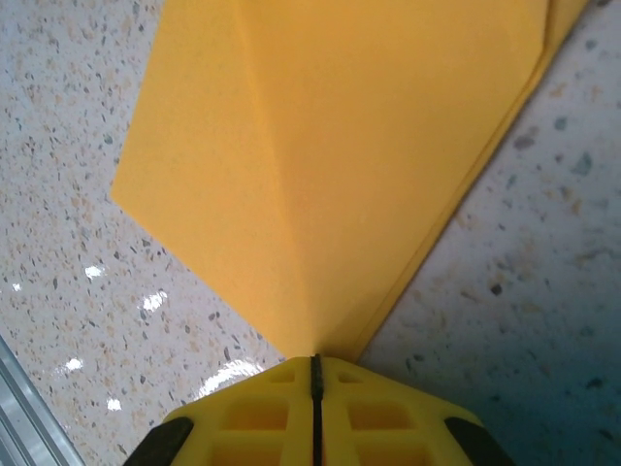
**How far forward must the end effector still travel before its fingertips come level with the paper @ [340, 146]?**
Measured along the approach axis, the fingertips are short of the paper @ [340, 146] by 1.6 centimeters.

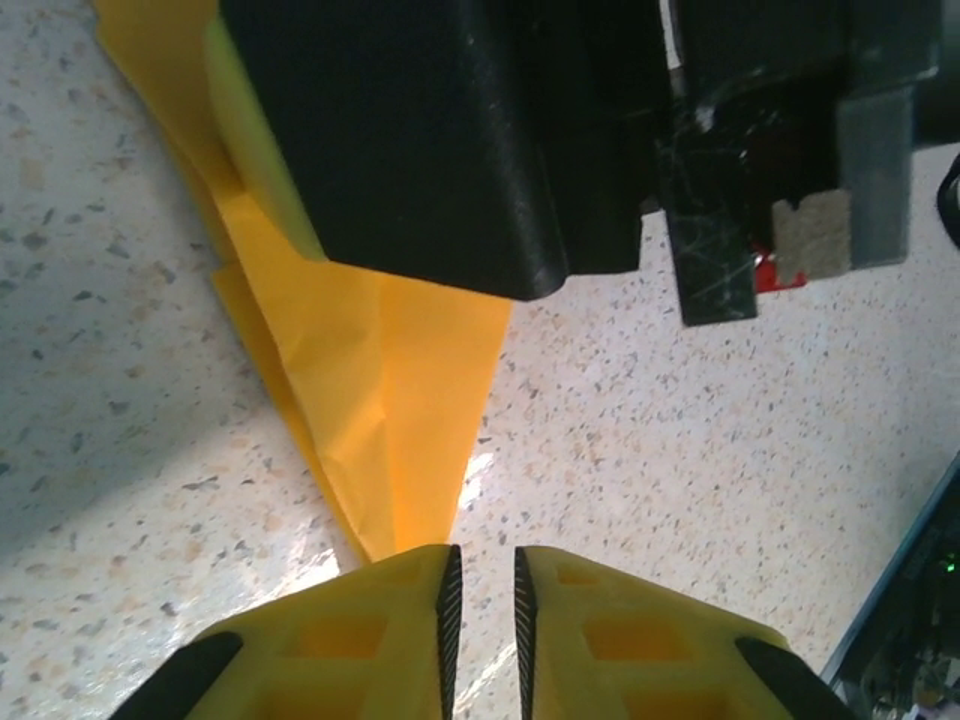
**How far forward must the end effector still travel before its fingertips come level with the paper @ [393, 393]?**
Measured along the approach axis, the fingertips are short of the paper @ [393, 393] by 5.8 centimeters.

